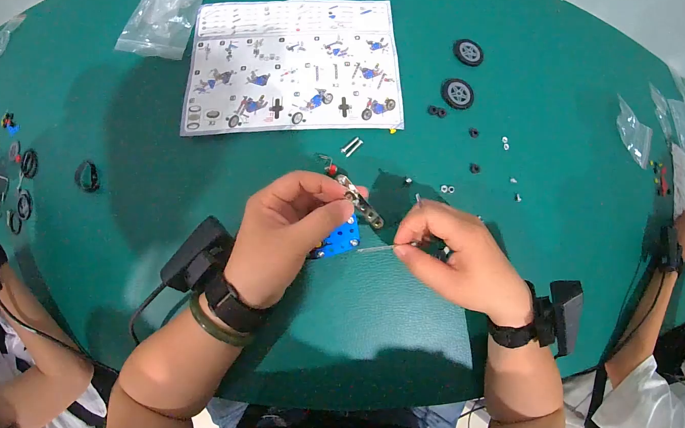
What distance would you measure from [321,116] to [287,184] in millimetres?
98

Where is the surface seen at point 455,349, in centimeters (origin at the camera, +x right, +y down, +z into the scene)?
(12.3, 14.9, 30.6)

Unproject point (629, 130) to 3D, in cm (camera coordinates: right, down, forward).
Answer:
(45.2, -12.5, 32.6)

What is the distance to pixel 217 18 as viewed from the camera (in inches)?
11.46

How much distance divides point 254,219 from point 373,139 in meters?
0.15

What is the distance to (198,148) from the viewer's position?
0.938ft

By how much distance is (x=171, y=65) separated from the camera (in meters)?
0.29

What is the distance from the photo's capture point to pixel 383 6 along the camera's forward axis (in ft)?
1.02

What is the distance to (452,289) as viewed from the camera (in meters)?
0.23

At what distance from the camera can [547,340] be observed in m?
0.22

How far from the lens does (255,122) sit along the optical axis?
0.965 feet

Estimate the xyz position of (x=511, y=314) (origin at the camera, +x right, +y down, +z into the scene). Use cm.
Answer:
(14.3, 8.7, 23.1)

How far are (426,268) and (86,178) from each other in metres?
0.38

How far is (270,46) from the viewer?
306 mm

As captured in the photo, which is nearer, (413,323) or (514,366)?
(514,366)

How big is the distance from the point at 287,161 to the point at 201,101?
0.12 m

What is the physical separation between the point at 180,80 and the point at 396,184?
260 millimetres

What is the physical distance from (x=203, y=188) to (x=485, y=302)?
0.28 meters

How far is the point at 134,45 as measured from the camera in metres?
0.28
